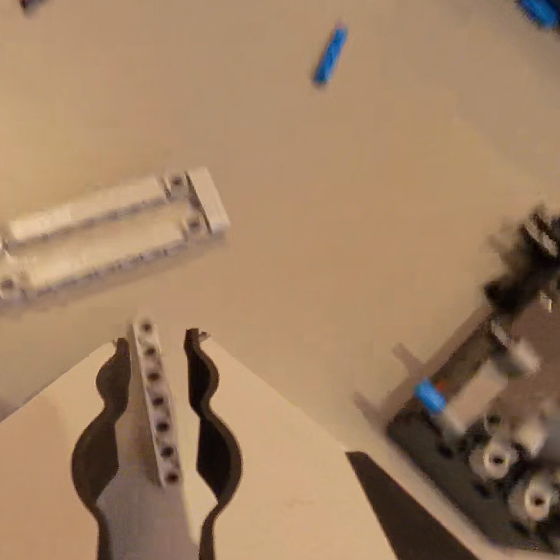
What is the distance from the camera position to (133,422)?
0.566 ft

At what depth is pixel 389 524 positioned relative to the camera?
81 mm

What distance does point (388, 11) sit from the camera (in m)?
0.258

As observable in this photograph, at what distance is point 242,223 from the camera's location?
209 millimetres

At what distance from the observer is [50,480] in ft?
0.255

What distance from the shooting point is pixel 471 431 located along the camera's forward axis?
0.583 ft

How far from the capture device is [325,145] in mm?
229

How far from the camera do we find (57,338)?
6.84 inches

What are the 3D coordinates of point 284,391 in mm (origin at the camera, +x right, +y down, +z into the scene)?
(1, 39, 192)

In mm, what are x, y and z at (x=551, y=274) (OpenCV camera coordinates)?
(86, 2, 216)

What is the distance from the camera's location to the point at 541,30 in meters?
0.277
